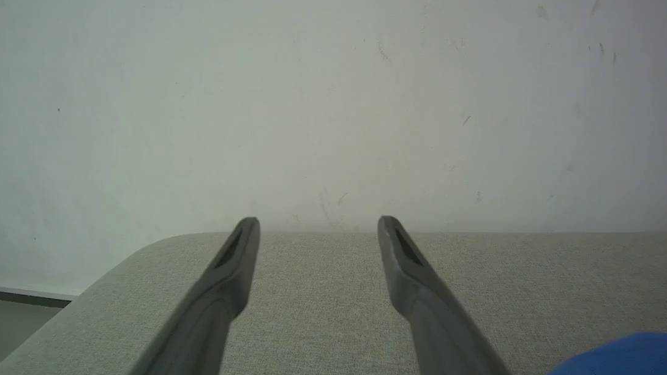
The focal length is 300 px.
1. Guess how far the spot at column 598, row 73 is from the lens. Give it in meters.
Around 0.367 meters.
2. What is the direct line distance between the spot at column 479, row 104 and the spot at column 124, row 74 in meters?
Around 0.539 meters.
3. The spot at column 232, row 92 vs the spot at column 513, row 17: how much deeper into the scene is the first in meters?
Around 0.091 meters.
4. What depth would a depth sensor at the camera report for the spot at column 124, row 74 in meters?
Around 0.466 meters.
